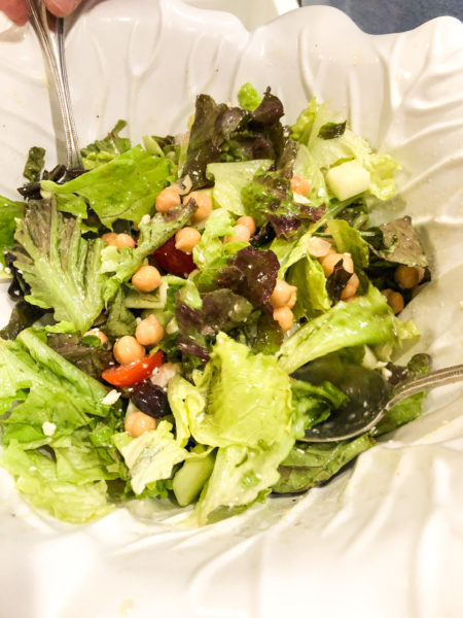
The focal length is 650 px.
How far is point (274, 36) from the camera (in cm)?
32.1
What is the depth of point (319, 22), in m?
0.312
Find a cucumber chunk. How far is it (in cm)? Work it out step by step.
Location: (191, 478)
Endpoints: (177, 501), (209, 453)
Size in the image = sqrt((209 - 177)^2 + (501 - 453)^2) = 58 px
Real size: about 2.2 cm
Depth = focal length * real size / size in the image = 650 * 2.2 / 58 = 24.7 cm
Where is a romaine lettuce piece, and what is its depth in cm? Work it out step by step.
Location: (115, 187)
Endpoints: (44, 196), (174, 173)
Size in the image = sqrt((174 - 44)^2 + (196 - 173)^2) = 132 px
Real size: about 5.9 cm
Depth = focal length * real size / size in the image = 650 * 5.9 / 132 = 29.1 cm
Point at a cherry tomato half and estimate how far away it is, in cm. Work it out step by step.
Location: (133, 371)
Endpoints: (106, 381), (162, 361)
Size in the image = sqrt((162 - 106)^2 + (381 - 361)^2) = 59 px
Real size: about 2.4 cm
Depth = focal length * real size / size in the image = 650 * 2.4 / 59 = 26.4 cm
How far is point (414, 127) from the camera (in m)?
0.291
